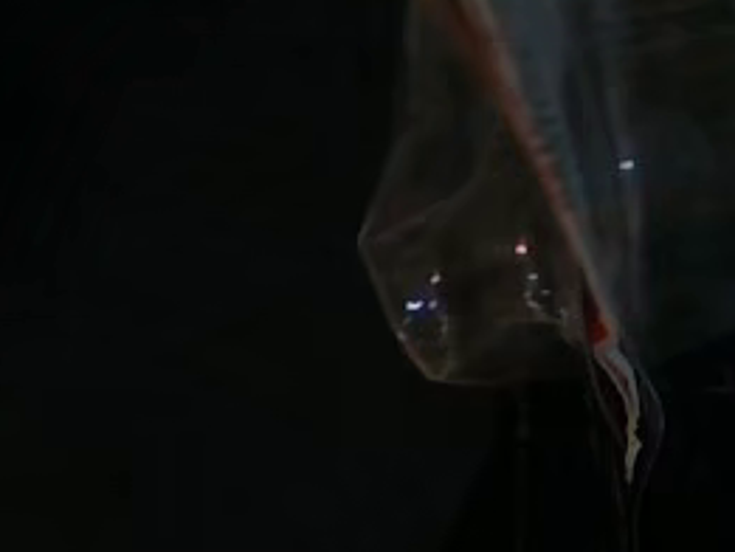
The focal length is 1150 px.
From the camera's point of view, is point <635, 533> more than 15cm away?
No.

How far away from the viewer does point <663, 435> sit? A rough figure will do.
It's about 9cm away.

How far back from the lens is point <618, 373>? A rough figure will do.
Estimated at 9cm.

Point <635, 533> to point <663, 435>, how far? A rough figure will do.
Roughly 1cm in a straight line.

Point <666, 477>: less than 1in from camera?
No.

